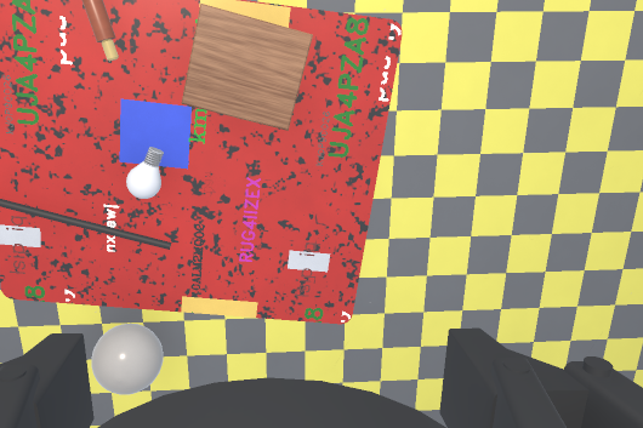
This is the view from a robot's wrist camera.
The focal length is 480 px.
Query: Relative to the gripper, how far over to the left or right is the ball in meters? Roughly is fine. Count left as positive.
Result: +0.11
Query: How far is the plug from the end effector fingertips in meters? Roughly is fine.
Result: 0.31
Query: Fingertips to the bulb: how far in meters? Roughly is fine.
Result: 0.28
Query: What horizontal-and-vertical displacement aligns the gripper with the block in meters? Roughly is fine. Count left and down as positive.
Result: (+0.01, -0.07)
Query: Operator question: how far should I jog the arm left/right and up/down to center on pixel (44, 150) in meters? Roughly is fine. Use signs: + is left and down.
Result: (+0.17, -0.01)
Query: To get pixel (153, 38) straight ahead of the gripper, up or down in its camera view?
Result: up
Query: Is the gripper's aim off pixel (398, 200) by no more than 0.05 m?
Result: No.
Query: how much further forward from fingertips to pixel (44, 150)
Measure in meters. Roughly is fine.
Result: 0.28
